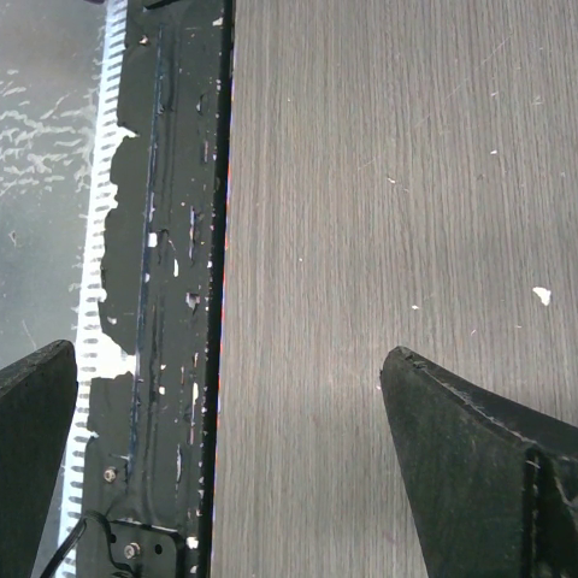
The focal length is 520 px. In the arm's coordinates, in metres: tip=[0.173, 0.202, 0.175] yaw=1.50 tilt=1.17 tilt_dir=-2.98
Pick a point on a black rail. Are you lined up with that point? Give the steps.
Black rail: pixel (155, 241)
Spot straight below the gripper: (374, 388)
Offset right in the picture ≈ -0.159 m
Offset up in the picture ≈ 0.114 m
Picture right, in the arm's axes = (cos(yaw), sin(yaw)) = (cos(1.50), sin(1.50)) = (0.071, 0.997)
Picture up, in the arm's axes = (-sin(yaw), cos(yaw)) = (-0.997, 0.071)
Move = offset right · picture right + offset up · picture up = -0.159 · (0.071, 0.997) + 0.114 · (-0.997, 0.071) = (-0.125, -0.150) m
Goal = tip + move = (0.173, 0.202) + (-0.125, -0.150) = (0.048, 0.052) m
Length of the move = √((-0.125)² + (-0.150)²) = 0.195 m
Lined up (within 0.02 m)? 0.195 ≥ 0.02, so no
